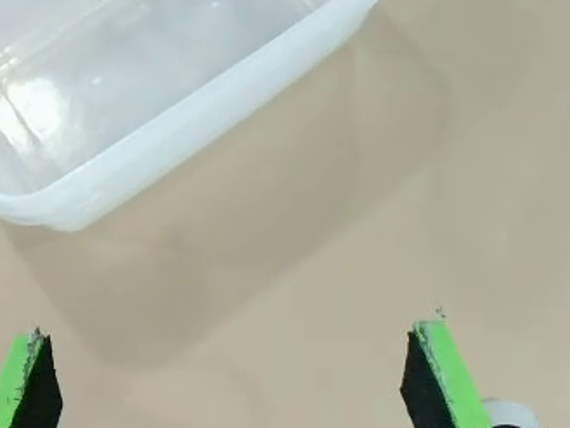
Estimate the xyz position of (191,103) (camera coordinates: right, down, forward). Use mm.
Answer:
(-51, -61, 337)

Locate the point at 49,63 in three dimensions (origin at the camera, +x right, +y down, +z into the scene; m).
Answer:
(-0.182, -0.116, 0.453)

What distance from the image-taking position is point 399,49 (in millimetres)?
495

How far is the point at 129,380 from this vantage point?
400mm

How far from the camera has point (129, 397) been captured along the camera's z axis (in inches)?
15.60

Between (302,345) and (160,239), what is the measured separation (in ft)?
0.400

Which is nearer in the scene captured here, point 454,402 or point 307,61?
point 454,402

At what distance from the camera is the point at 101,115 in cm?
44.5

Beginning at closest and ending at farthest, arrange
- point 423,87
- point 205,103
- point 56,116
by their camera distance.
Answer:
point 205,103, point 56,116, point 423,87

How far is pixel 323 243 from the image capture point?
44.1 centimetres

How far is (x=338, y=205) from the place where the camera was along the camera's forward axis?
17.73 inches

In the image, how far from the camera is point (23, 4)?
44.1cm

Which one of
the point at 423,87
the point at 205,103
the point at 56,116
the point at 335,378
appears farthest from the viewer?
the point at 423,87

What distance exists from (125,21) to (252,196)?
0.175 m

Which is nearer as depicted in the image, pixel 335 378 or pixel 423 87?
pixel 335 378

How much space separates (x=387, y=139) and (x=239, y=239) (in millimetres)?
136

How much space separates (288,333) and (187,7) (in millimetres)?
265

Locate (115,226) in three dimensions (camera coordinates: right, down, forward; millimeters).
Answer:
(-119, 9, 430)

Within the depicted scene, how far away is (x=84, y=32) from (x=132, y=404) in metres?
0.285

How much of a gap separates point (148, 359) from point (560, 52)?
0.427 m

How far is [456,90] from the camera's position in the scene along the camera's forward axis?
1.603 ft

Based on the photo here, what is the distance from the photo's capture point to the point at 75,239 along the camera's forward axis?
16.69 inches

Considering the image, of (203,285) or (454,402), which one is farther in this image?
(203,285)
